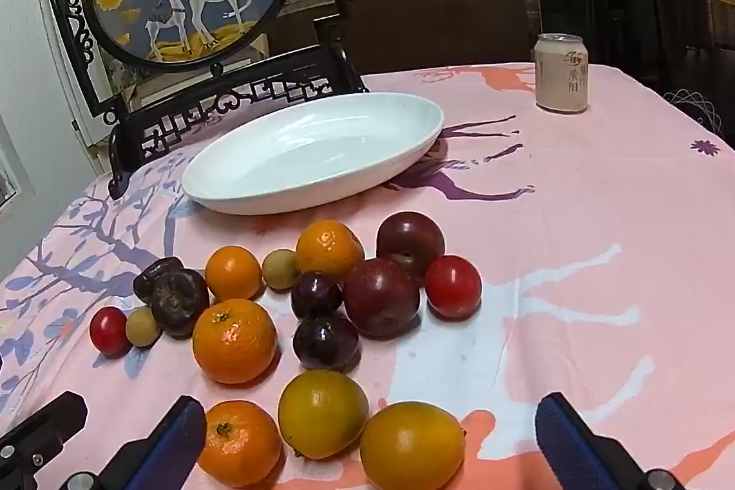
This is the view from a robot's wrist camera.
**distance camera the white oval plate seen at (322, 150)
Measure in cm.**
39.0 cm

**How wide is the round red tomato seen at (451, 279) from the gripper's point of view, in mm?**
28 mm

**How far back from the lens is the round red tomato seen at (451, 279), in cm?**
19.2 cm

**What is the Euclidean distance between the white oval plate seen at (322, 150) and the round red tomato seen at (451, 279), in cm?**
25.6 cm

